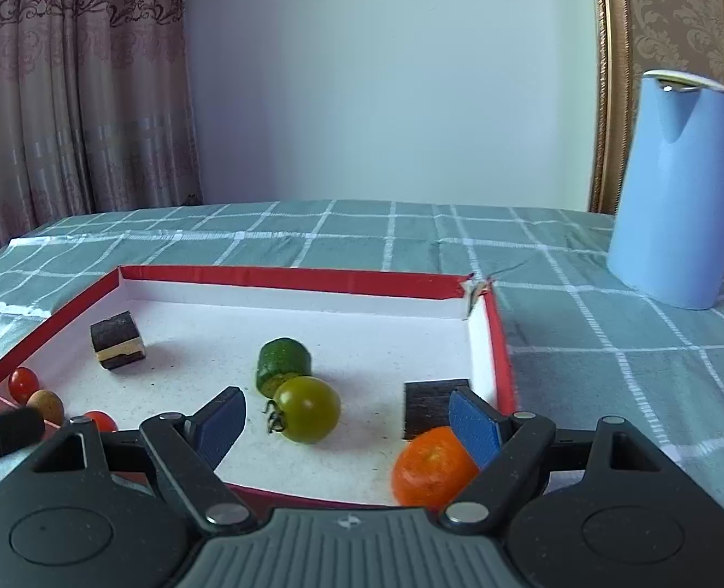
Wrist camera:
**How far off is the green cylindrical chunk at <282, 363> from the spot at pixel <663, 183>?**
about 38.2 centimetres

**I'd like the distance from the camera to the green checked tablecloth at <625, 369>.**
about 24.6 centimetres

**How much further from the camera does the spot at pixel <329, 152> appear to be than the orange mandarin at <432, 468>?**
about 98.4 centimetres

